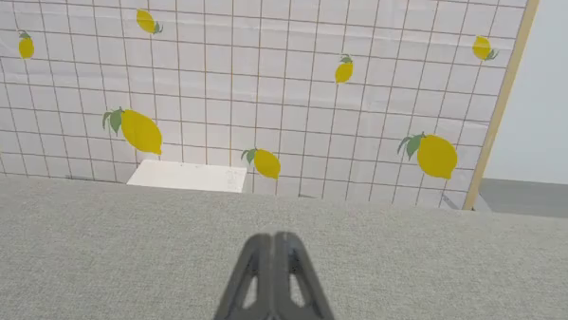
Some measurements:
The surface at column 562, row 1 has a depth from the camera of 98.9 centimetres.
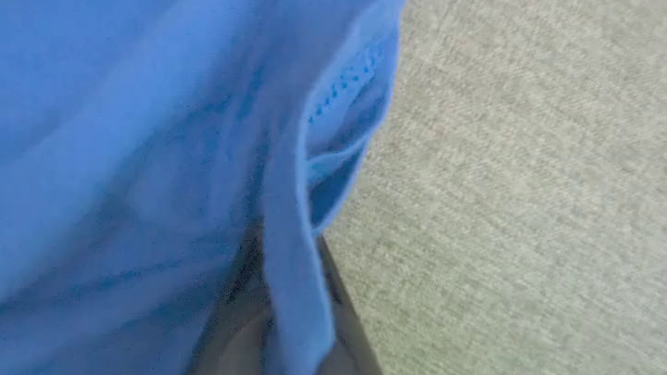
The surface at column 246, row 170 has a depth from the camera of 9.5 centimetres.
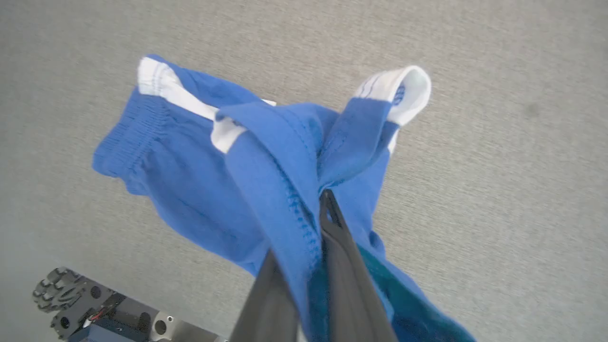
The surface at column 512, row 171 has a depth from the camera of 18.0 centimetres.
